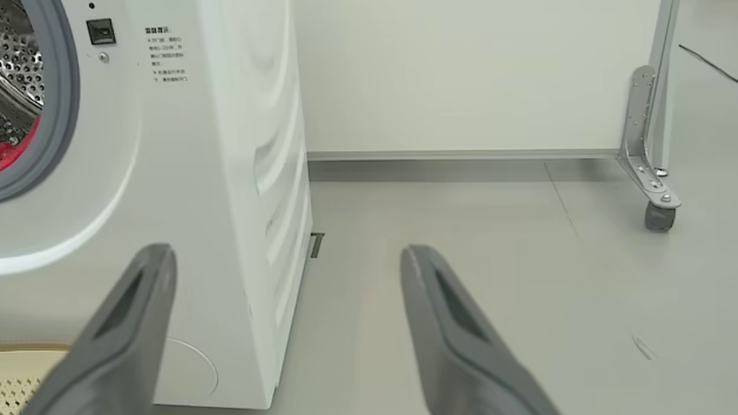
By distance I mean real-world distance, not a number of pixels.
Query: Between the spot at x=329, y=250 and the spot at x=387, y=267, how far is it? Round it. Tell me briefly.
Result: Just about 0.11 m.
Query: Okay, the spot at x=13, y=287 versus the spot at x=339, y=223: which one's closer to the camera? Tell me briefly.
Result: The closer one is the spot at x=13, y=287.
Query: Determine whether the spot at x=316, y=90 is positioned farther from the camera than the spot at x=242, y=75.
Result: yes
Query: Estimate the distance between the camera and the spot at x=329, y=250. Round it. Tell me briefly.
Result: It's 1.00 m away.
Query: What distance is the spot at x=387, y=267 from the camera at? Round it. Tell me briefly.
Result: 0.96 m from the camera.
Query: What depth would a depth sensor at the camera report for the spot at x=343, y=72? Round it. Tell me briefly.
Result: Its depth is about 1.06 m.
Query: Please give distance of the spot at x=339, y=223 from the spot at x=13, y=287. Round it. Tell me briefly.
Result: Best guess: 0.62 m.
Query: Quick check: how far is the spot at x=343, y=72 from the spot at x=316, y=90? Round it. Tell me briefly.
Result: Best guess: 0.06 m.
